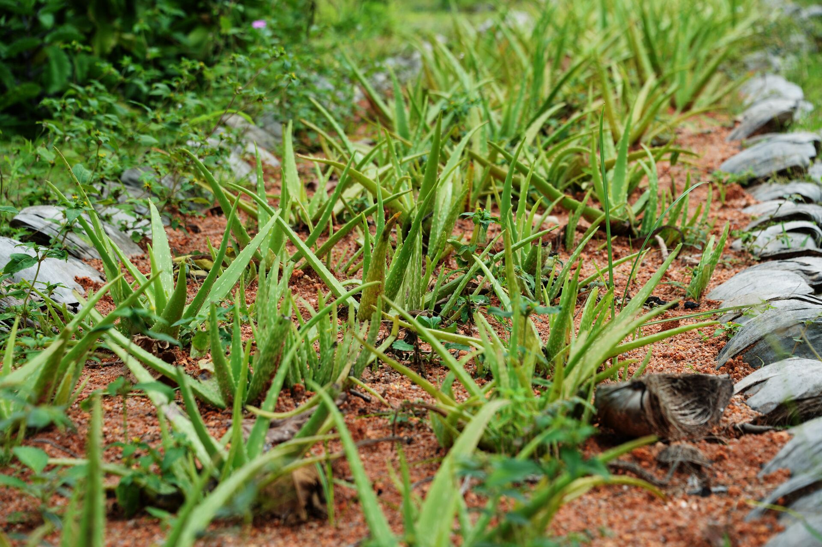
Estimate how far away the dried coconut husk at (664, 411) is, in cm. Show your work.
Endpoints: (594, 405), (727, 405)
Physical span ~ 25.0 cm
Span in the image = 727 - 594 = 133 px
Focal length ~ 2040 px
Depth = focal length * physical span / span in the image = 2040 * 25.0 / 133 = 383.5 cm
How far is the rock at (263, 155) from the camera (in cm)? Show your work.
Endpoints: (247, 144), (279, 166)
Physical span ~ 9.5 cm
Span in the image = sqrt((279 - 247)**2 + (166 - 144)**2) = 39 px
Depth = focal length * physical span / span in the image = 2040 * 9.5 / 39 = 496.9 cm
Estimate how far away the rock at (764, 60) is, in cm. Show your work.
Endpoints: (744, 63), (781, 60)
Physical span ~ 11.2 cm
Span in the image = sqrt((781 - 744)**2 + (63 - 60)**2) = 37 px
Depth = focal length * physical span / span in the image = 2040 * 11.2 / 37 = 617.5 cm
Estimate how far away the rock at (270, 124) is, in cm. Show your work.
Endpoints: (259, 118), (282, 135)
Physical span ~ 7.3 cm
Span in the image = sqrt((282 - 259)**2 + (135 - 118)**2) = 29 px
Depth = focal length * physical span / span in the image = 2040 * 7.3 / 29 = 513.5 cm
